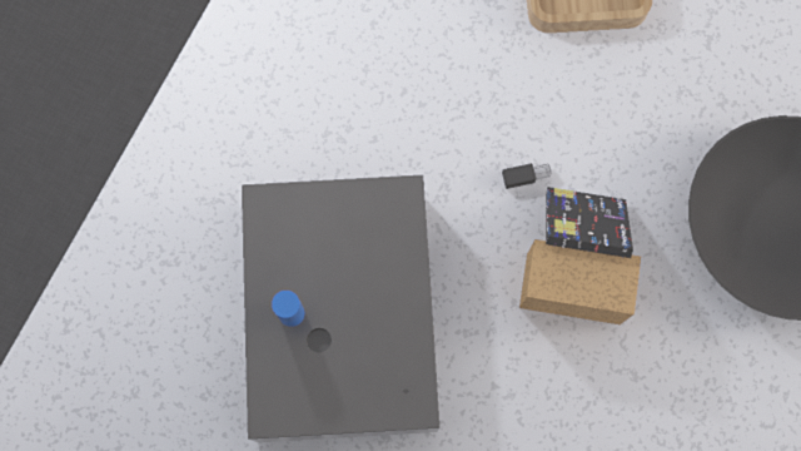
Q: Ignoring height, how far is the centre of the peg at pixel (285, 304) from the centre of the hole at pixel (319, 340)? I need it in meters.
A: 0.032
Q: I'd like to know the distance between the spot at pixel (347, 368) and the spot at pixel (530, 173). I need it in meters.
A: 0.245
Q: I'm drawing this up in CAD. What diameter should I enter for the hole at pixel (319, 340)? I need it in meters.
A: 0.020
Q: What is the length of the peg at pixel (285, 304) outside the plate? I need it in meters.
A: 0.048
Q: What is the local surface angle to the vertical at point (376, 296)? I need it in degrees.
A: 90
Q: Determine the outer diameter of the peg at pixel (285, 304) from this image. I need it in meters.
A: 0.021
